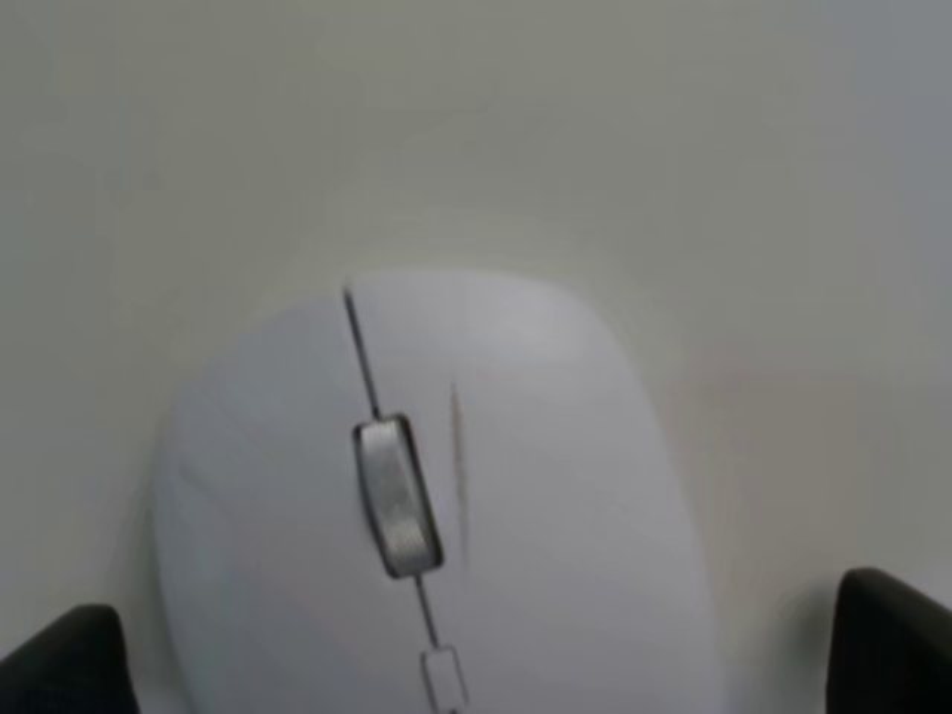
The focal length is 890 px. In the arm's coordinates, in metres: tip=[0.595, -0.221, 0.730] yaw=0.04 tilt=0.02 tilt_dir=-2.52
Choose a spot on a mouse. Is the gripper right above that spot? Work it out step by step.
Mouse: pixel (430, 506)
Going straight down, the gripper lands at: (507, 592)
Gap right in the image ≈ -0.009 m
Gap up in the image ≈ 0.023 m
Image right, in the arm's axes = (cos(yaw), sin(yaw)) = (cos(0.04), sin(0.04)) = (0.999, 0.040)
Image up, in the arm's axes = (-sin(yaw), cos(yaw)) = (-0.040, 0.999)
Move = gap right × image right + gap up × image up = -0.009 × (0.999, 0.040) + 0.023 × (-0.040, 0.999) = (-0.010, 0.023) m
Target = tip + move = (0.595, -0.221) + (-0.010, 0.023) = (0.585, -0.198) m
Length of the move = √((-0.010)² + 0.023²) = 0.025 m
Lined up (within 0.02 m)? 0.025 ≥ 0.02, so no
